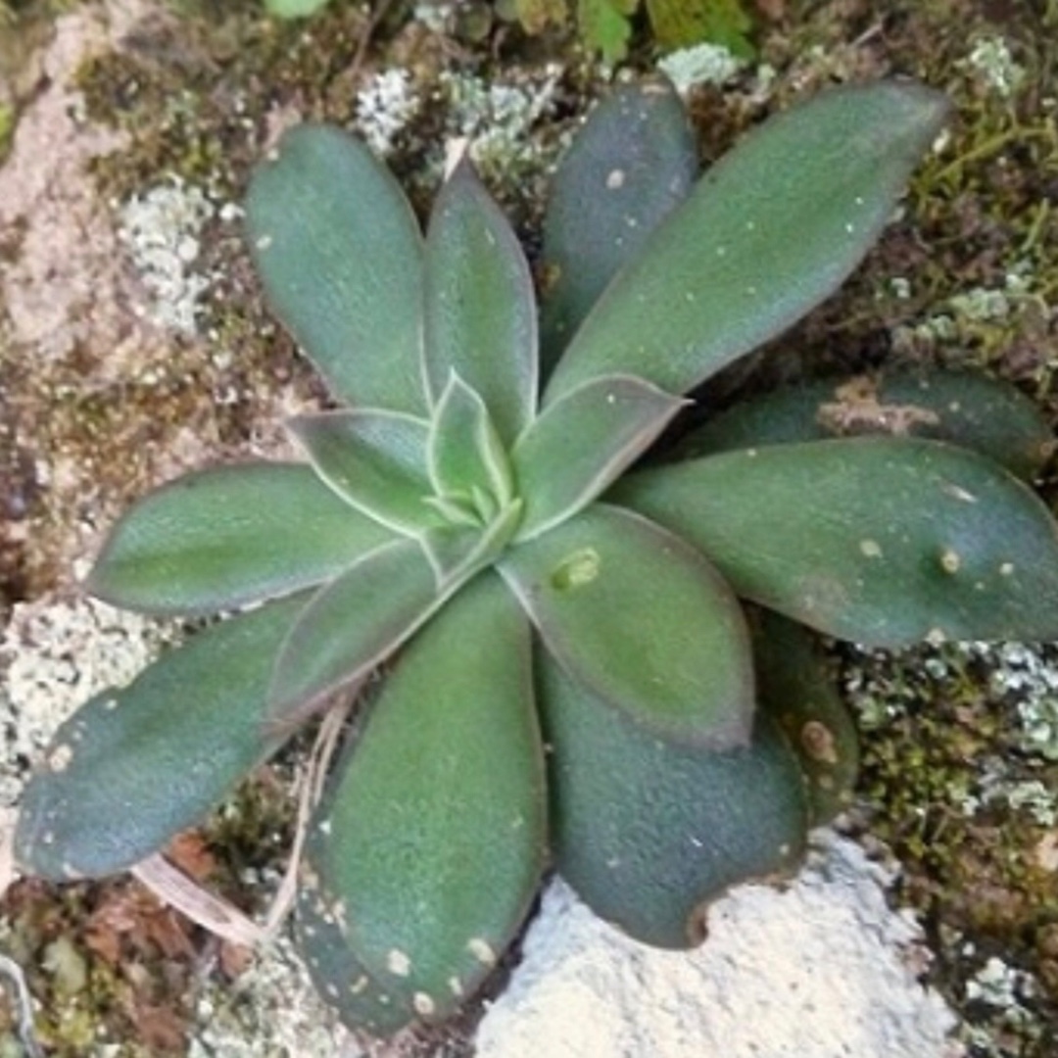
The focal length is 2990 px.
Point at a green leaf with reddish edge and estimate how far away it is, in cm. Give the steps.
Pixel: (435, 814)
Edges: (387, 1030), (489, 572)
Span in pixels = sqrt((489 - 387)^2 + (1030 - 572)^2) = 469 px
True span ≈ 5.8 cm
Depth = focal length * true span / span in pixels = 2990 * 5.8 / 469 = 37.0 cm
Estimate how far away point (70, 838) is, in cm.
38.9
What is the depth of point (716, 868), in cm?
36.1
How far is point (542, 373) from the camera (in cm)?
40.1
